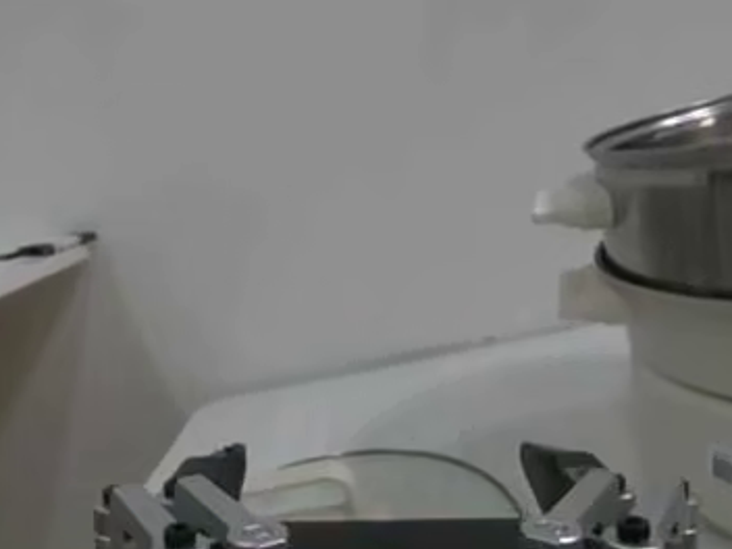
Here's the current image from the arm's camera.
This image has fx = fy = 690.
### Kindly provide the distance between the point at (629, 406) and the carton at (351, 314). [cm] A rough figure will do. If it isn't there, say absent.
absent

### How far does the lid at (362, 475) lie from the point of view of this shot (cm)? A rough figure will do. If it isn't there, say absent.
Roughly 54cm from the viewpoint.

